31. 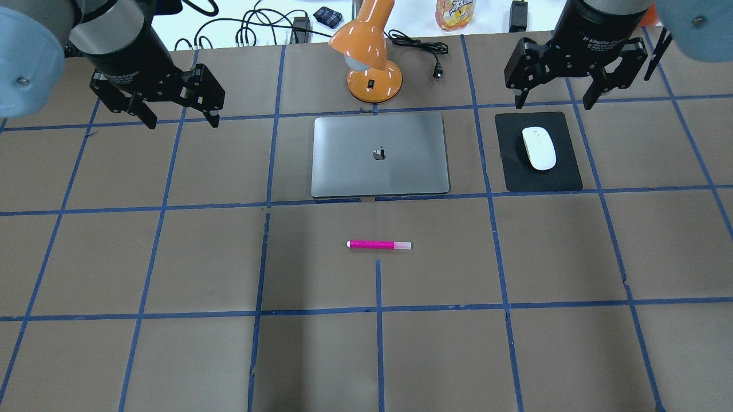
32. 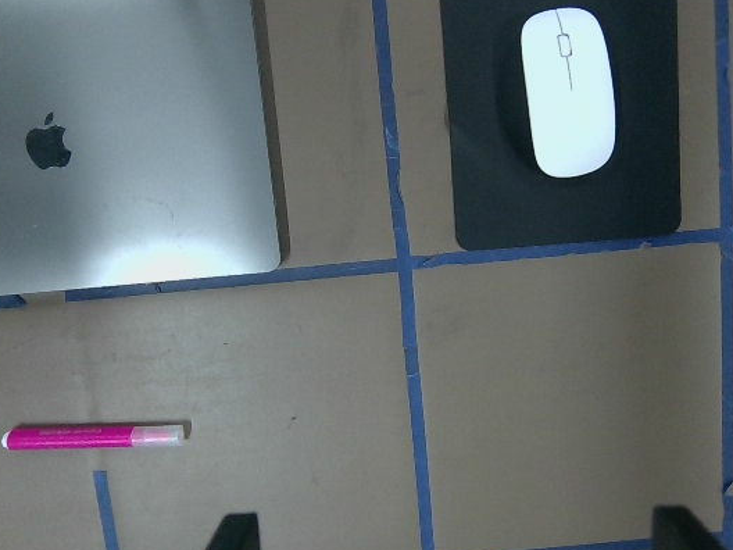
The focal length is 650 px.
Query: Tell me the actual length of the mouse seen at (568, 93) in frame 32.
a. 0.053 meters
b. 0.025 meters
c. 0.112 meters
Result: c. 0.112 meters
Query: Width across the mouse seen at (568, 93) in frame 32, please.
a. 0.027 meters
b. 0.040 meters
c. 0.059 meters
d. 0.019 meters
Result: c. 0.059 meters
